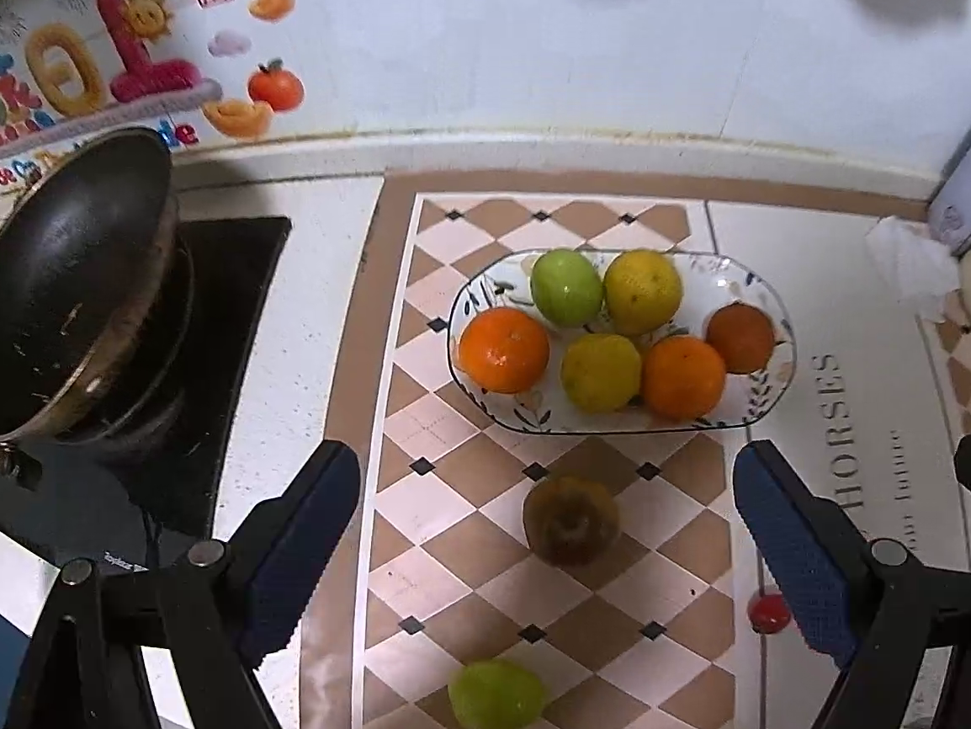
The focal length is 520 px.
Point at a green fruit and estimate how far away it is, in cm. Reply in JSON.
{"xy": [496, 697], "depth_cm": 23.8}
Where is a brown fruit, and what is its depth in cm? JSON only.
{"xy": [570, 519], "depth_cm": 29.0}
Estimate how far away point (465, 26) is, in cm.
38.6
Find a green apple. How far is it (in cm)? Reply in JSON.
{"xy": [566, 286], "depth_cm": 37.9}
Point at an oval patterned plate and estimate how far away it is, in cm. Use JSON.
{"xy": [772, 389], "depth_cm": 37.1}
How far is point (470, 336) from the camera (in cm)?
35.5
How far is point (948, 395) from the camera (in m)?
0.388
